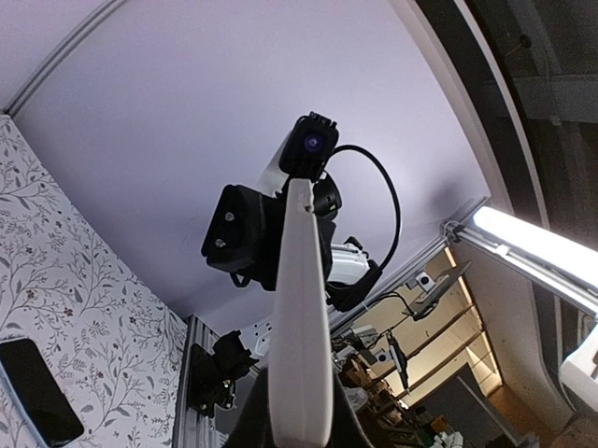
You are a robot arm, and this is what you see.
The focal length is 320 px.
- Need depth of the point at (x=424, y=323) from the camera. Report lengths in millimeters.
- I'd estimate 4867 mm.
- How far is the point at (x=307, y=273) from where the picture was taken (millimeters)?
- 86 mm from the camera.
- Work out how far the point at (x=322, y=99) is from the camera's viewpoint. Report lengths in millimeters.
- Roughly 713 mm from the viewpoint.
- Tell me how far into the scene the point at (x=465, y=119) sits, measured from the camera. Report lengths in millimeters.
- That's 2456 mm.
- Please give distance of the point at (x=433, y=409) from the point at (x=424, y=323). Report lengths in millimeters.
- Estimated: 1928 mm.
